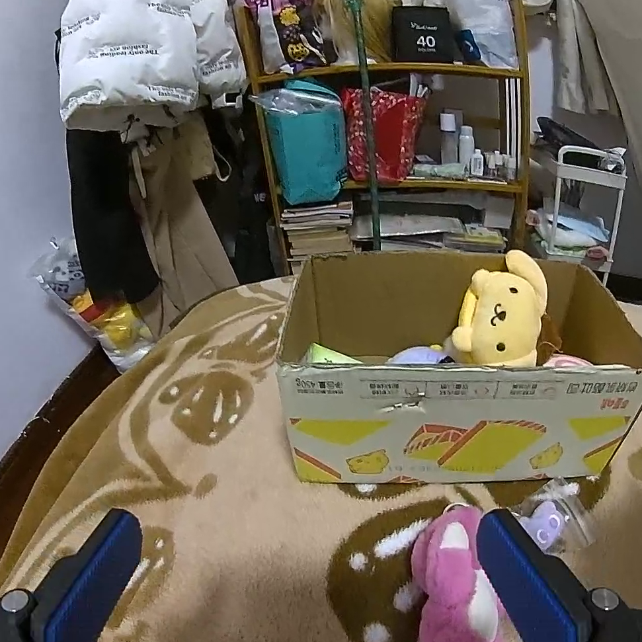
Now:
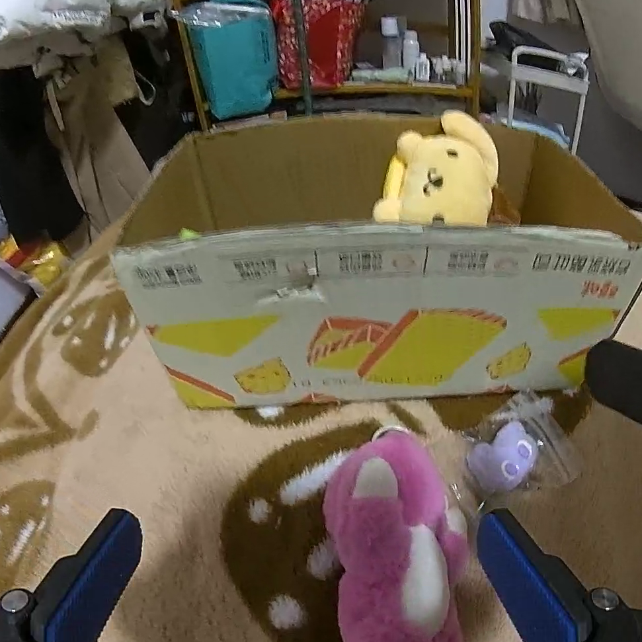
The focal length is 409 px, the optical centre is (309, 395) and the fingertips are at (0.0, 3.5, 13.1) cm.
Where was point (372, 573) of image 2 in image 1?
[451, 598]
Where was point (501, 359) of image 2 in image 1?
[541, 454]
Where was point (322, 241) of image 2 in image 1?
[432, 375]
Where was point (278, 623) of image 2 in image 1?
out of view
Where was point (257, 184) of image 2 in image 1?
[358, 301]
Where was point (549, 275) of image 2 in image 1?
[577, 396]
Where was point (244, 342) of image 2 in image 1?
[361, 436]
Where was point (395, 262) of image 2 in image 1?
[476, 390]
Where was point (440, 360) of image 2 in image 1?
[497, 455]
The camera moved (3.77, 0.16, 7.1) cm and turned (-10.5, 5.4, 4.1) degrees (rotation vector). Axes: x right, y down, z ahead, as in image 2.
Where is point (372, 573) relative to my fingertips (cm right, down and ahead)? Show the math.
Same point in image 1: (451, 598)
Lens distortion: too large to triangulate
Depth by eye ≈ 13.0 cm
Right of the camera ≈ 2.2 cm
Down from the camera ≈ 6.1 cm
Offset = (right, down, depth) - fingertips = (2.2, 6.1, 13.0) - (0.0, 3.5, 13.1) = (2.2, 2.6, -0.1) cm
Would closing now pinch that exact spot? no
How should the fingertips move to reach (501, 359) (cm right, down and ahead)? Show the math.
Same point in image 1: (541, 454)
Lens distortion: too large to triangulate
Depth by eye ≈ 19.3 cm
Right of the camera ≈ 9.9 cm
Down from the camera ≈ -1.9 cm
Offset = (right, down, depth) - fingertips = (9.9, -1.9, 19.3) - (0.0, 3.5, 13.1) = (9.9, -5.4, 6.2) cm
Would closing now pinch that exact spot? no
